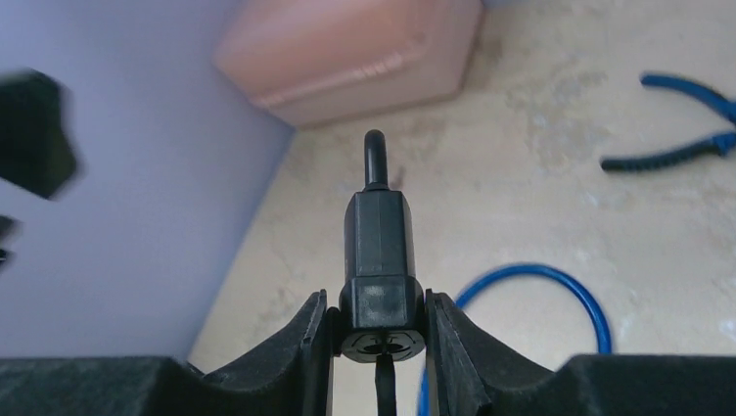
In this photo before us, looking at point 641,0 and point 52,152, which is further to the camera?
point 641,0

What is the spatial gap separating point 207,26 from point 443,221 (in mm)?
583

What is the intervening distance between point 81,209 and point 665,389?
2.634ft

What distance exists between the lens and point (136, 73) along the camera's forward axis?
72.2 cm

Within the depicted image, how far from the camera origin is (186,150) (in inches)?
30.86

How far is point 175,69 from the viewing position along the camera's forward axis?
0.764m

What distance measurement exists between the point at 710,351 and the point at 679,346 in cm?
2.0

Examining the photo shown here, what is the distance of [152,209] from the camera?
0.751 meters

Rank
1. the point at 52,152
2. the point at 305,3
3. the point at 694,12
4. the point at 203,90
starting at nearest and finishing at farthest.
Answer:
the point at 52,152, the point at 694,12, the point at 305,3, the point at 203,90

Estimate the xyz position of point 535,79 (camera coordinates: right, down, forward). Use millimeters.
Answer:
(222, -169, 553)

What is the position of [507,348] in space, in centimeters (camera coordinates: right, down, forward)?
(3.3, 3.3, 9.8)

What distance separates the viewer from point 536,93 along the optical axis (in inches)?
21.28

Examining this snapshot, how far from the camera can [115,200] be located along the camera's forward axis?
0.712 meters

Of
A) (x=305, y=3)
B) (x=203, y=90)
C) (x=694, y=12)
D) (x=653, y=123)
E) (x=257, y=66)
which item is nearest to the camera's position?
(x=653, y=123)

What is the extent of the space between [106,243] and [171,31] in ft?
1.236

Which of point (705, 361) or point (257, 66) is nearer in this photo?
point (705, 361)

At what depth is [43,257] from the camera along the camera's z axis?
65.4 centimetres

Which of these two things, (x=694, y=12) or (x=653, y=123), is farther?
(x=694, y=12)

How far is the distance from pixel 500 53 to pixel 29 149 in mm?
590

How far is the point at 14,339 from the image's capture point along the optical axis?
2.096 ft

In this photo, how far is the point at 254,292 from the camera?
0.737 metres

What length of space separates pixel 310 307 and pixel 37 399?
0.106 meters

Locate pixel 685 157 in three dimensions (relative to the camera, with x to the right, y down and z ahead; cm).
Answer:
(29.4, -4.7, 37.6)
